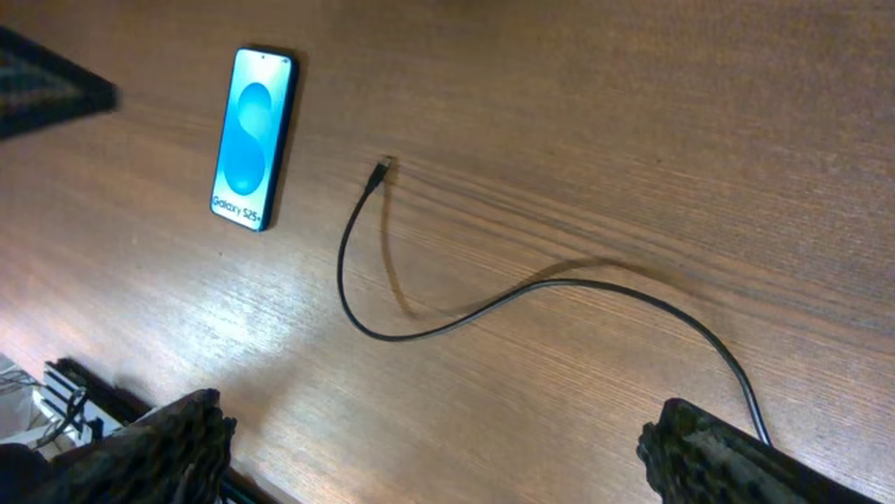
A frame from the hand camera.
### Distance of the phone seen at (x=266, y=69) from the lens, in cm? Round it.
It's roughly 41 cm from the lens.

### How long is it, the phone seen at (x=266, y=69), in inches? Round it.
About 6 in.

